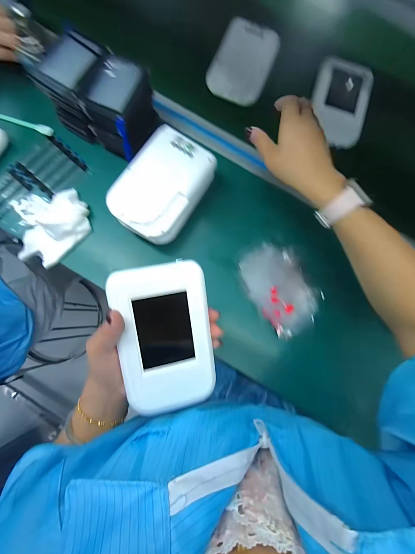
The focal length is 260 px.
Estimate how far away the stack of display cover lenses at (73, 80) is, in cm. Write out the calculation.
Edges: (73, 30), (73, 133)
Real size ≈ 15.1 cm
Size in the image = 133 - 30 = 103 px
Distance from the camera = focal length × real size / size in the image = 260 × 15.1 / 103 = 38.1 cm
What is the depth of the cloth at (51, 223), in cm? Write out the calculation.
Edges: (22, 238), (91, 228)
Real size ≈ 11.1 cm
Size in the image = √((91 - 22)² + (238 - 228)²) = 70 px
Distance from the camera = focal length × real size / size in the image = 260 × 11.1 / 70 = 41.2 cm
